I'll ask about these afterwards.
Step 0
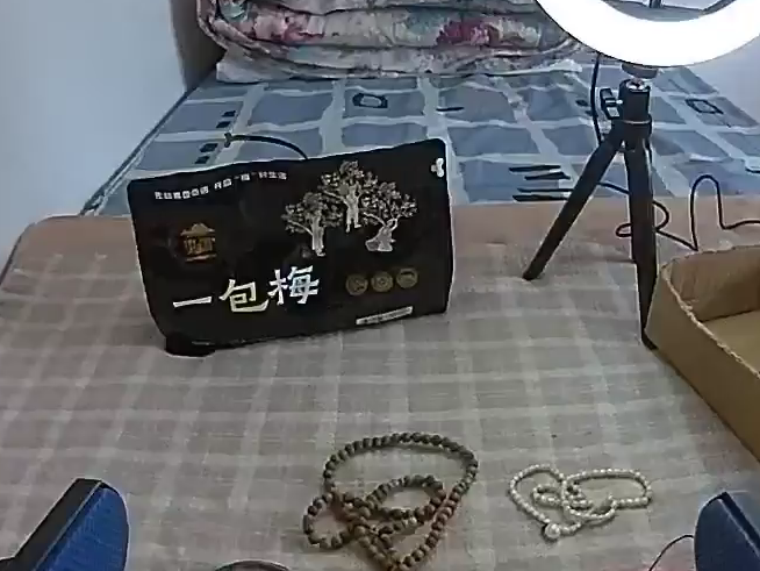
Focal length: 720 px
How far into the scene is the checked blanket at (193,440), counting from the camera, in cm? Relative to the camera, the checked blanket at (193,440) sits at a depth of 45.5 centimeters.
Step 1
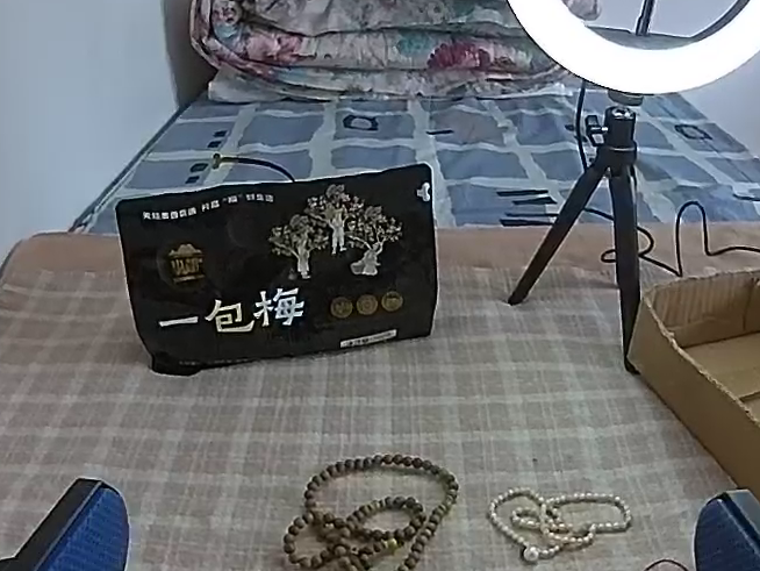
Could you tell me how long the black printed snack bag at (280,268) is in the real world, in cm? The estimate for the length of the black printed snack bag at (280,268) is 23.5 centimeters.
